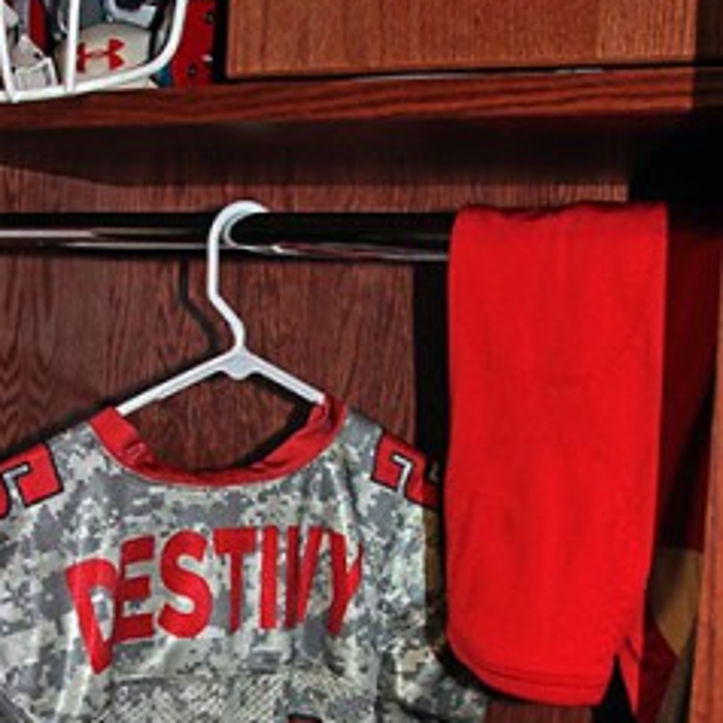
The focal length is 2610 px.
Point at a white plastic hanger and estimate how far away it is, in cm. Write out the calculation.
Pixel: (238, 350)
Edges: (220, 372), (241, 198)
Span in pixels = sqrt((241 - 220)^2 + (372 - 198)^2) = 175 px
Physical span ≈ 14.5 cm
Distance from the camera = focal length * physical span / span in pixels = 2610 * 14.5 / 175 = 216.3 cm
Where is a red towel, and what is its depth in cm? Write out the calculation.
Pixel: (554, 442)
Edges: (542, 697), (566, 211)
Span in pixels = sqrt((566 - 542)^2 + (697 - 211)^2) = 487 px
Physical span ≈ 36.0 cm
Distance from the camera = focal length * physical span / span in pixels = 2610 * 36.0 / 487 = 192.9 cm
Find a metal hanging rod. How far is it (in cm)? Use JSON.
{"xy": [171, 232], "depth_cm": 214.4}
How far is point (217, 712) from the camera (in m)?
2.201
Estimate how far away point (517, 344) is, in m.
1.941
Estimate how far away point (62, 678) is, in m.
2.140
